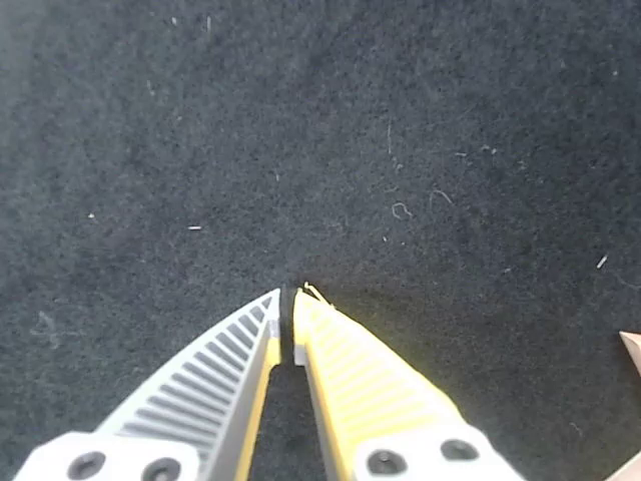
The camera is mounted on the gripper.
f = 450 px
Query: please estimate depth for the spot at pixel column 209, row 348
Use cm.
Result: approximately 10cm
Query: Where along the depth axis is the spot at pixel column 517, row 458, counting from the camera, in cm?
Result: approximately 14cm
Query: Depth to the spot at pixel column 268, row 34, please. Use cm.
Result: approximately 12cm
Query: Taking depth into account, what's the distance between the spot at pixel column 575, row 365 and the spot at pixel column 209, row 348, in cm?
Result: approximately 11cm
